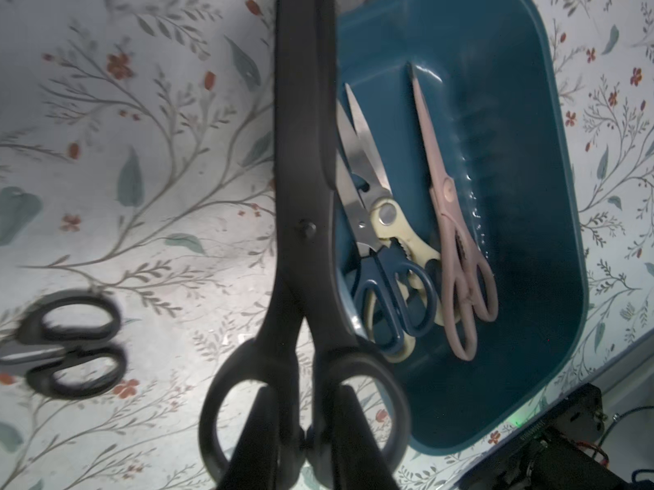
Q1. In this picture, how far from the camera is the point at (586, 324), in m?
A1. 0.325 meters

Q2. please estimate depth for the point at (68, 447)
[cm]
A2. 15.7 centimeters

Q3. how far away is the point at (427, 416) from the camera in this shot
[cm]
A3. 19.8 centimeters

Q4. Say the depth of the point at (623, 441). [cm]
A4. 38.4 centimeters

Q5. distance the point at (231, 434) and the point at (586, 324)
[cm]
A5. 37.6 centimeters

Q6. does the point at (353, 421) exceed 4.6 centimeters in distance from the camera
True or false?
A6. True

